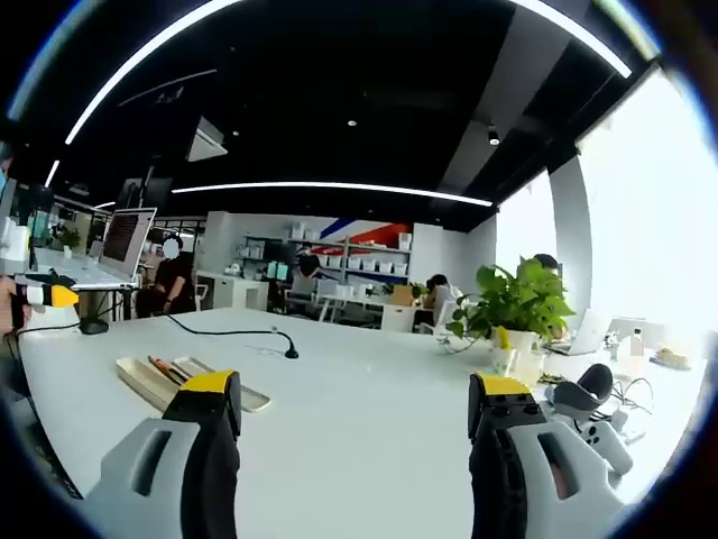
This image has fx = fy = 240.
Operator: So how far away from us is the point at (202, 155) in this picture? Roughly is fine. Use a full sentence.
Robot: Looking through the camera, the point at (202, 155) is about 8ft away.
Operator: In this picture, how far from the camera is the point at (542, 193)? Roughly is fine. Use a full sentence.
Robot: The camera's distance to the point at (542, 193) comes out to 8ft.
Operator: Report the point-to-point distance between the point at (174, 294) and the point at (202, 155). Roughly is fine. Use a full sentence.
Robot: A string stretched from the point at (174, 294) to the point at (202, 155) would measure 7ft.
